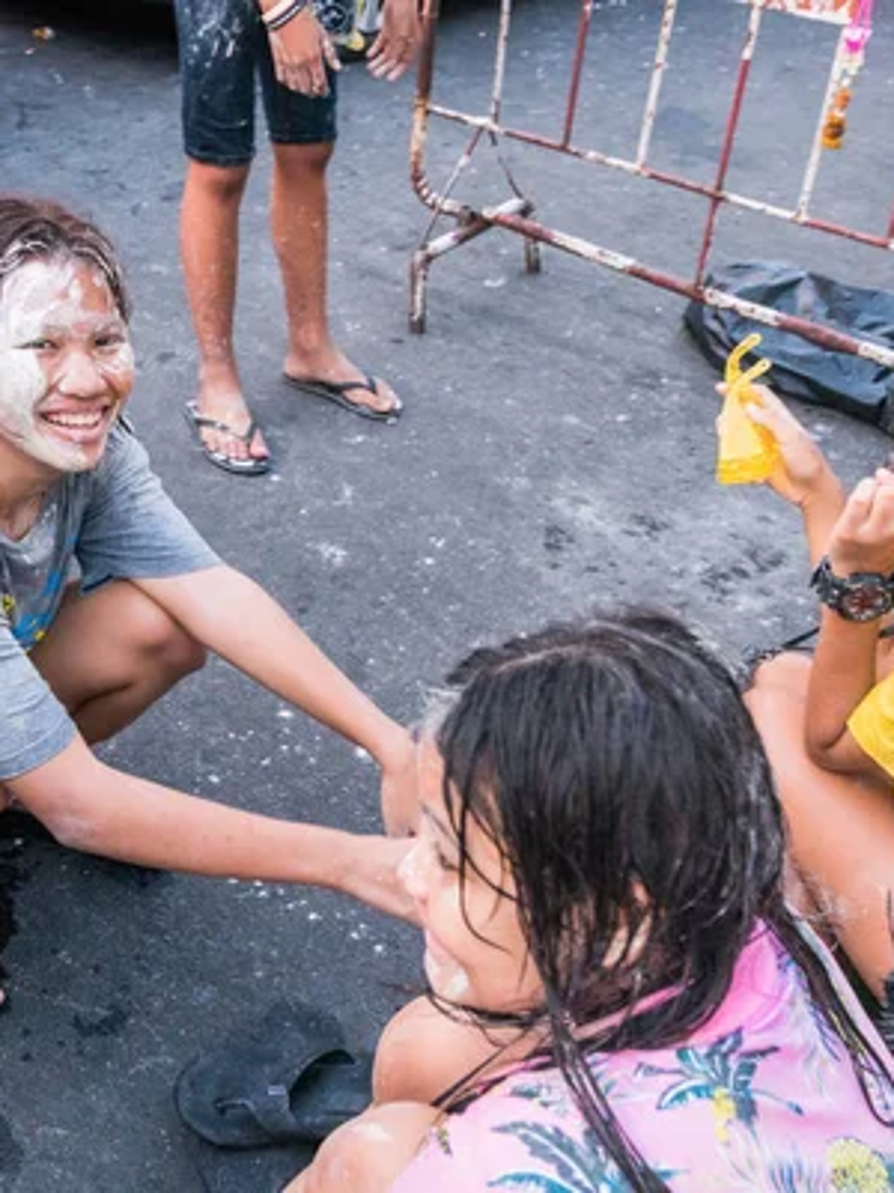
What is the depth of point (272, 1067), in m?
1.971
